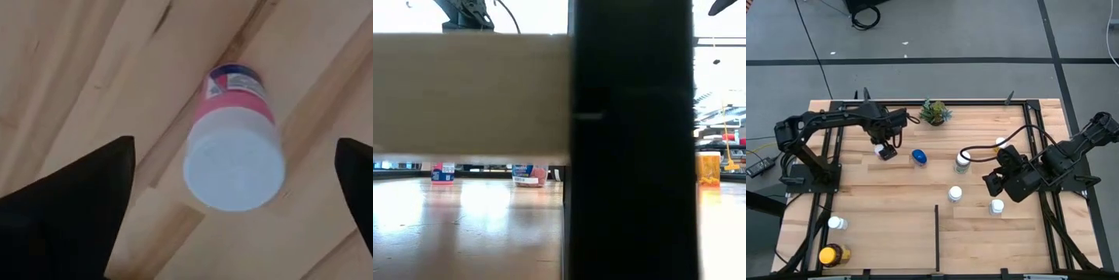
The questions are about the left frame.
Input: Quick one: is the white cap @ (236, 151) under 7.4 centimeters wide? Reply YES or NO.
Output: YES
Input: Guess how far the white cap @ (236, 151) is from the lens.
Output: 118 millimeters
